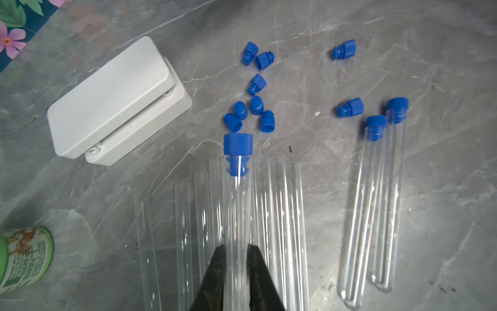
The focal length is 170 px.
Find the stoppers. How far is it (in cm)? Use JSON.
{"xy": [255, 105], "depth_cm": 18.6}
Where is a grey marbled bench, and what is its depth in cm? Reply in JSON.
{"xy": [443, 228], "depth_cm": 14.8}
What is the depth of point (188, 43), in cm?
24.4
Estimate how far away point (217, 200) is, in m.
0.190
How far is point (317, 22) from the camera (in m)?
0.211
